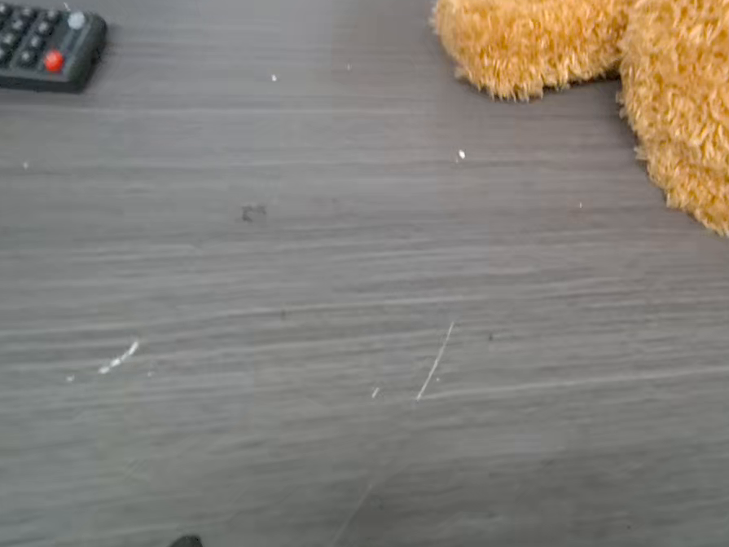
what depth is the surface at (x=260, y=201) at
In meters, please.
It's roughly 0.216m from the lens.
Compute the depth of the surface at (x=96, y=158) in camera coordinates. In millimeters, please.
Close to 232mm.
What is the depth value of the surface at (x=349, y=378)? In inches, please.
I'd estimate 6.8in.
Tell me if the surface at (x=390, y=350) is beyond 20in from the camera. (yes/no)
No.
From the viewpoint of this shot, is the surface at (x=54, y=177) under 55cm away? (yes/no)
Yes.
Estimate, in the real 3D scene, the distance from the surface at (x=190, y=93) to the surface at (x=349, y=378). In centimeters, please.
Close to 14.8cm.
